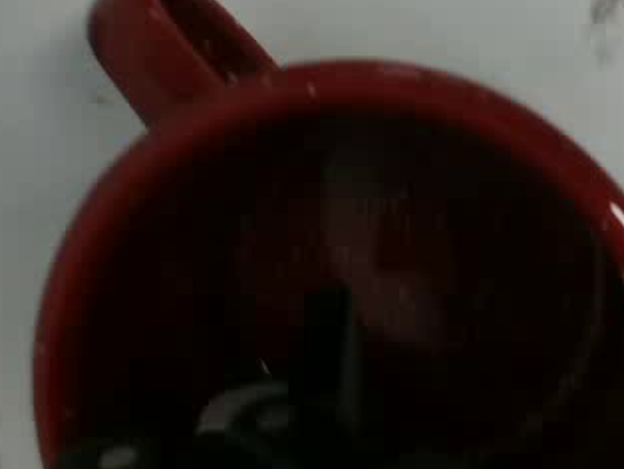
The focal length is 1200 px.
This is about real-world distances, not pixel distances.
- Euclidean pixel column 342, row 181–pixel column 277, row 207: 1.3 centimeters
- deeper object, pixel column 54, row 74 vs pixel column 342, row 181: pixel column 54, row 74
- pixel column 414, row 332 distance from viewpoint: 22.7 centimeters
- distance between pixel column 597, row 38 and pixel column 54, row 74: 11.6 centimeters
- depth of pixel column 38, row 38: 26.3 centimeters
